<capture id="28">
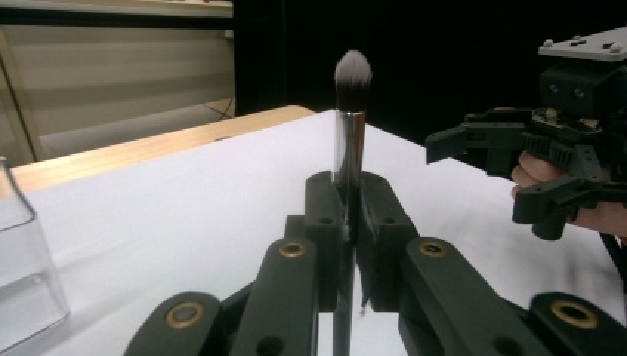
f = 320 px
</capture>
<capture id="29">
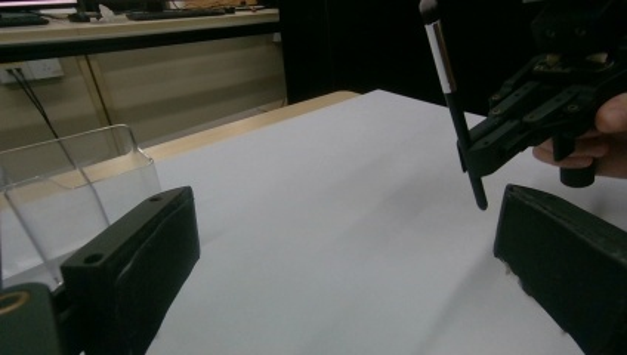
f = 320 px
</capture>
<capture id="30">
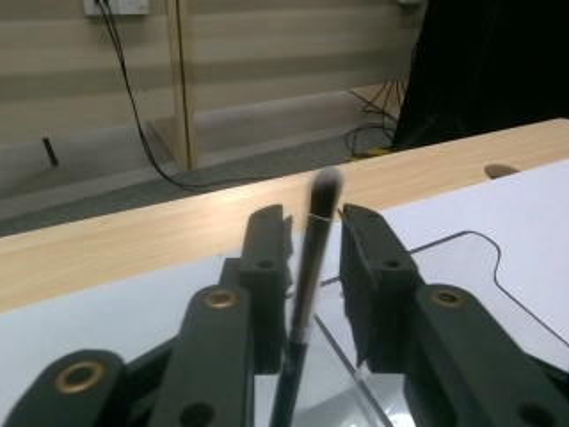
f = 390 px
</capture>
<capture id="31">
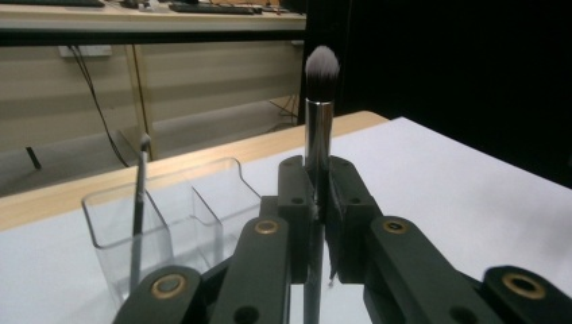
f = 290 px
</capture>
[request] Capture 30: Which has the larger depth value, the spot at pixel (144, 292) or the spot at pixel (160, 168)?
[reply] The spot at pixel (160, 168)
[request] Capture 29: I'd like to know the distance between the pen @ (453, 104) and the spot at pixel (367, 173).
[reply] 21.7 cm
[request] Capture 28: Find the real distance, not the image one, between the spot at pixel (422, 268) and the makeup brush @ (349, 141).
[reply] 3.8 cm
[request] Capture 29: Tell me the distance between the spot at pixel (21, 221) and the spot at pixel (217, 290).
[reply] 13.3 cm
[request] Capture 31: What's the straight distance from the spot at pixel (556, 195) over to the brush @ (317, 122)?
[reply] 59.1 cm
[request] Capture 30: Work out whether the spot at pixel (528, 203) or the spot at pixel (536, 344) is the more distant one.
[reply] The spot at pixel (528, 203)
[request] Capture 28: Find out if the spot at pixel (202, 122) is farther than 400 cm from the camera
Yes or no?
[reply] No
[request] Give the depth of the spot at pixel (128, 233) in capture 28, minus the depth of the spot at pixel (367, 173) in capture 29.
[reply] -10.6 cm
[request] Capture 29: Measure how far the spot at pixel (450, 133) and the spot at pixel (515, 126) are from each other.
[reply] 31.0 cm
